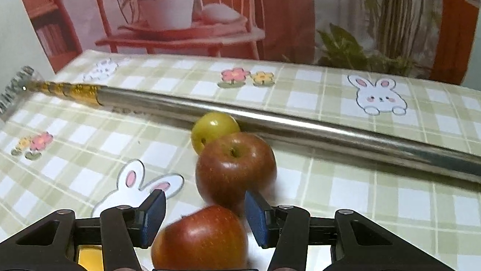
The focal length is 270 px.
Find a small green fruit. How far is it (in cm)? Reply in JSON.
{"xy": [213, 128], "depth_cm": 24.9}
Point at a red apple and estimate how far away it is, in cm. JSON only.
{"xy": [199, 240], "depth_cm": 15.7}
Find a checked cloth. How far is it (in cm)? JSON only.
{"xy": [364, 204], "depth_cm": 20.3}
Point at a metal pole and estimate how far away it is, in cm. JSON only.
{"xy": [327, 132], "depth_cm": 23.8}
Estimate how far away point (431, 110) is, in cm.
26.0
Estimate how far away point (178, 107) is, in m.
0.312
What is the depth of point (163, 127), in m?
0.328
